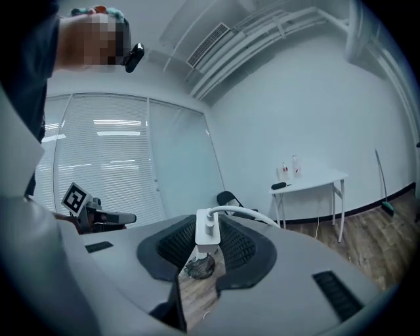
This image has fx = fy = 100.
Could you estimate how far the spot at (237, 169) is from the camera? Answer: about 5.9 feet
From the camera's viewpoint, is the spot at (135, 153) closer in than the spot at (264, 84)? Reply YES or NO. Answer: YES
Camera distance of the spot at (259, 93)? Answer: about 4.4 feet
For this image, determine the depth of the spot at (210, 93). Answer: about 6.9 feet
